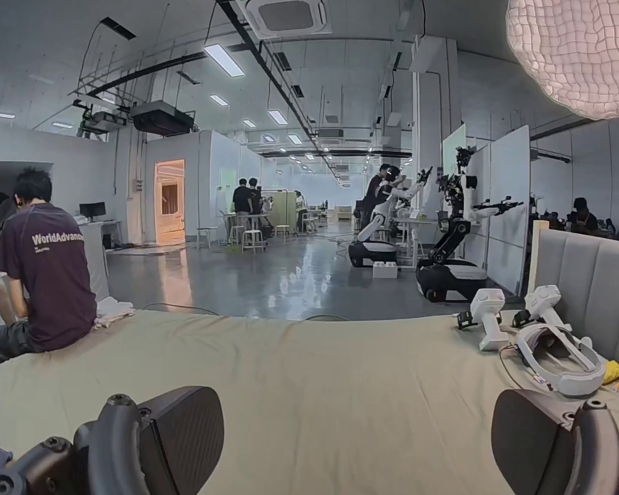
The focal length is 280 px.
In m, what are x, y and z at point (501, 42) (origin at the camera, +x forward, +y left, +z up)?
(3.927, -3.854, 4.608)

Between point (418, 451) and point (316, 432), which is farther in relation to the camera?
point (316, 432)

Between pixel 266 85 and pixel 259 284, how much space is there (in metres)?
5.397

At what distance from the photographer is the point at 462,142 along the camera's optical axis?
3163 mm

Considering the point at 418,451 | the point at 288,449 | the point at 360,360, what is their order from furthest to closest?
the point at 360,360, the point at 288,449, the point at 418,451

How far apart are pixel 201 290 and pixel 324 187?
4.784m

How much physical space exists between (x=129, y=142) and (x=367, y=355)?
790.0 cm

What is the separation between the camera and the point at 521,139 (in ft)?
6.641

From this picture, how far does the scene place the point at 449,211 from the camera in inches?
105.05

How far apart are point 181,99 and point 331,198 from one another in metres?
4.811

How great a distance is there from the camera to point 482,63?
479.9 centimetres

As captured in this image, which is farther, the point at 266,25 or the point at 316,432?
the point at 266,25

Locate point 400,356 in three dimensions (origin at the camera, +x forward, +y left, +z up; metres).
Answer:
(0.709, -0.249, -0.310)

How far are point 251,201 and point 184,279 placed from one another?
3246mm

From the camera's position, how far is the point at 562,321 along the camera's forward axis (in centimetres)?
60.5

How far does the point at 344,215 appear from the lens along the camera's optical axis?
675.1 centimetres

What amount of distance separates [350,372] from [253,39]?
5105mm

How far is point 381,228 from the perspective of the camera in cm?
411.8

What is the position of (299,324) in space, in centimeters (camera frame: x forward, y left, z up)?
(97.9, 4.1, -27.5)

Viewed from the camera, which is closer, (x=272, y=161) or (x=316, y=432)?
(x=316, y=432)

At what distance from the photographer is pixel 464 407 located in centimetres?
45.5

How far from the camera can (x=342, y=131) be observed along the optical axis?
7.290m

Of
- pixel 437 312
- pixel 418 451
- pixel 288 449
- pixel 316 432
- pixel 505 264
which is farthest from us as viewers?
pixel 505 264
